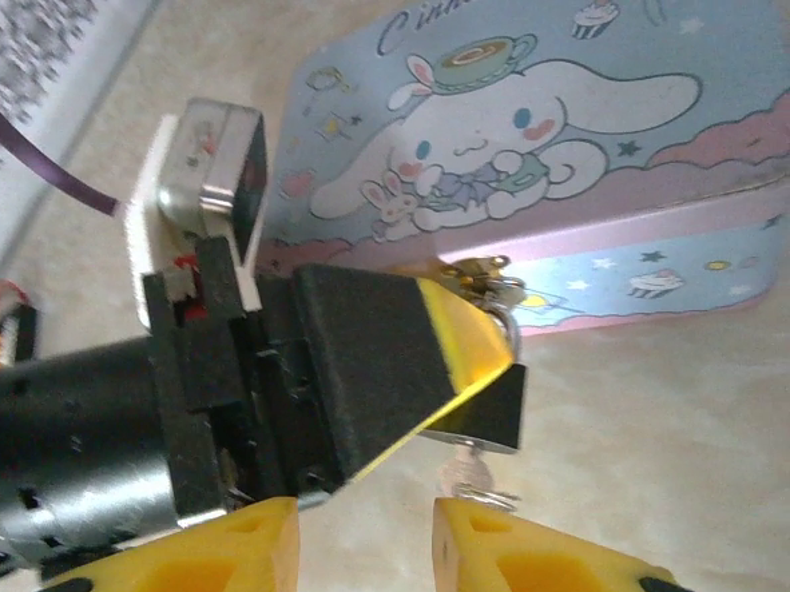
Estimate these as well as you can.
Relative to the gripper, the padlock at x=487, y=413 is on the right.
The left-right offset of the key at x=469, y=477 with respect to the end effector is 3.3 centimeters to the right.
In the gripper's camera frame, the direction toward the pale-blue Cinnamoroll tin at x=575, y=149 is up.
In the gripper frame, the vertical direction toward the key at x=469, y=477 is down.
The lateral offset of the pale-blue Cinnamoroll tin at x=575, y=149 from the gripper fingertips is 6.1 centimeters to the right.
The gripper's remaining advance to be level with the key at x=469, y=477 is 5.8 centimeters.
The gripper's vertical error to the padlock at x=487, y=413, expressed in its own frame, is 2.2 centimeters down.
